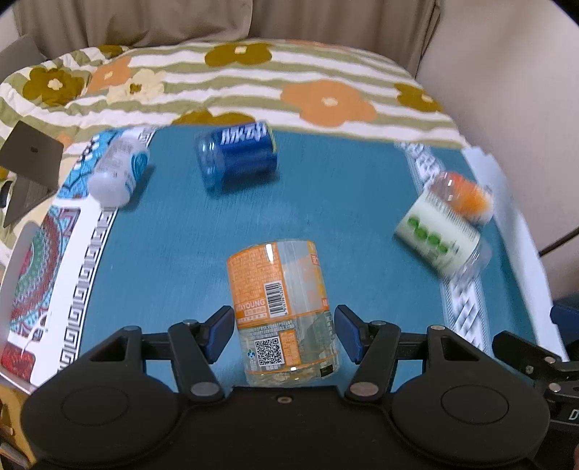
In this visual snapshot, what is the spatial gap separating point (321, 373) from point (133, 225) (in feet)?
0.88

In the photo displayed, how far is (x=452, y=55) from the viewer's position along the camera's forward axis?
790 mm

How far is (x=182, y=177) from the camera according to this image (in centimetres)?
31.9

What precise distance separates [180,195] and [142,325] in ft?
0.52

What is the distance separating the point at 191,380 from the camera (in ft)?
0.21

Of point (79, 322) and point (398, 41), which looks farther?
point (398, 41)

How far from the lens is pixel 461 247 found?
238 millimetres

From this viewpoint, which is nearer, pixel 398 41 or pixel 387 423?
pixel 387 423

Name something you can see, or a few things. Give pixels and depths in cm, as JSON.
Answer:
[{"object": "floral striped blanket", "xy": [290, 80], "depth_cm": 77.6}, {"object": "pale blue-and-white cup", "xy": [119, 170], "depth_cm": 25.4}, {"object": "blue cup", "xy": [237, 157], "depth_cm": 27.5}, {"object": "orange label", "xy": [283, 310], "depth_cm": 13.2}]

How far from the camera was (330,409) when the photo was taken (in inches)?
2.17

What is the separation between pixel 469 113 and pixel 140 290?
122.9 cm

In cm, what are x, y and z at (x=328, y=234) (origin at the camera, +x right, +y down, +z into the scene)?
(4.8, -1.8, 29.8)

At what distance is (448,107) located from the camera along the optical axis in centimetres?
93.0

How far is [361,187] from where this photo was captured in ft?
1.10

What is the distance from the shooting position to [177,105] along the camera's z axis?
2.311ft

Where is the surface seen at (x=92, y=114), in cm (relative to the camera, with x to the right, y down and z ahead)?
(-66.0, -46.6, 66.1)

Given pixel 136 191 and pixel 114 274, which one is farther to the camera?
pixel 136 191

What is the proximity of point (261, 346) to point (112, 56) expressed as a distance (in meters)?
1.59
